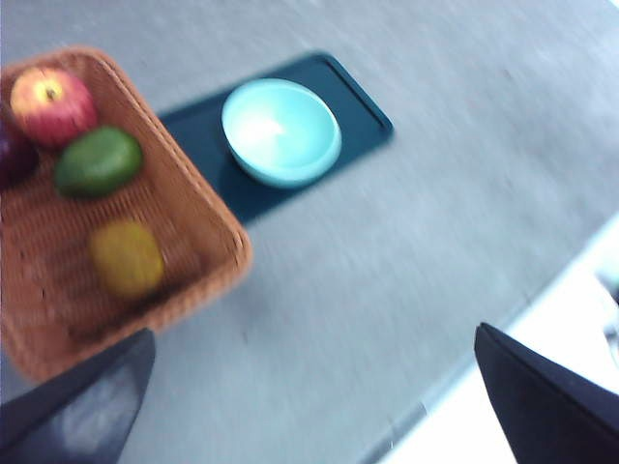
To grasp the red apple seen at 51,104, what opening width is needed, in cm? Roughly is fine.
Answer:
My estimate is 7 centimeters.
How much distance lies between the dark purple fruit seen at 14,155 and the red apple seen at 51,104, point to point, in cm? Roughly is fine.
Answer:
Approximately 6 centimeters.
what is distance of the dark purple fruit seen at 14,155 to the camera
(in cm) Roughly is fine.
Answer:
About 39 centimeters.
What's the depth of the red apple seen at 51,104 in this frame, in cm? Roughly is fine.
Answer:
Close to 38 centimeters.
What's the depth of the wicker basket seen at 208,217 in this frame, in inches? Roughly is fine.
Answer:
Its depth is about 16 inches.
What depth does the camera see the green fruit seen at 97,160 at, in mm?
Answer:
Looks like 392 millimeters.
